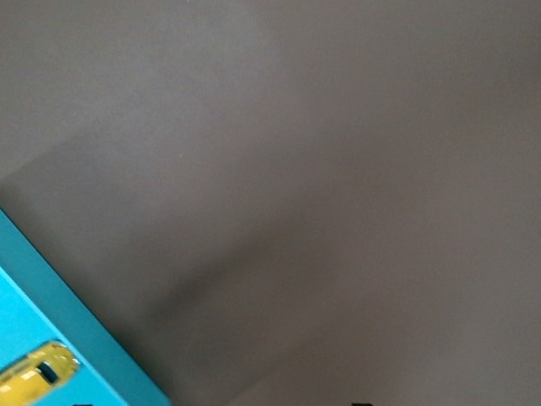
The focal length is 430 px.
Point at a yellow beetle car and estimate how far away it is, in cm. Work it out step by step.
Position in the image: (18, 385)
Endpoints: (13, 361), (38, 400)
Size in the image = sqrt((38 - 13)^2 + (400 - 361)^2) = 46 px
Actual size ≈ 4.8 cm
Distance from the camera = focal length * actual size / size in the image = 430 * 4.8 / 46 = 44.9 cm
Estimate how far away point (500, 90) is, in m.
0.47
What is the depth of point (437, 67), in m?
0.45
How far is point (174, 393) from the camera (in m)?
0.49
